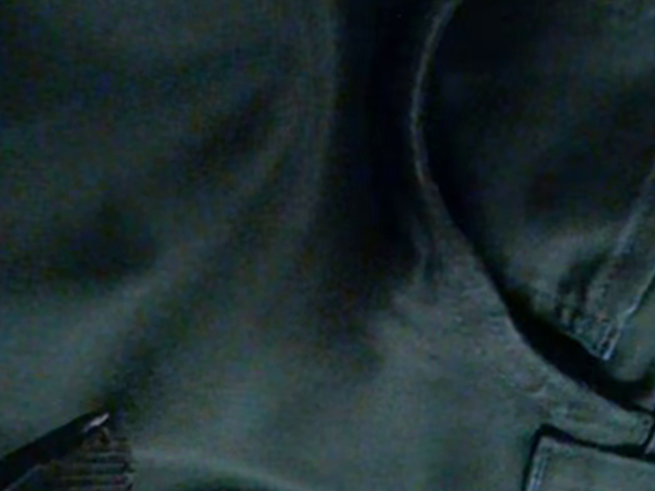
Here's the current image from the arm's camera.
Query: Give a pixel on a pocket, and its distance along the optical axis in mm. (Use "NOT_FOUND" if it's out of view.)
Result: [596, 172], 119 millimeters
Query: So how far away from us is the can near [475, 284] in this picture? (Use "NOT_FOUND" if it's out of view.)
Result: NOT_FOUND
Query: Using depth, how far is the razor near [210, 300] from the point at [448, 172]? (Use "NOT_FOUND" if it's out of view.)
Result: NOT_FOUND
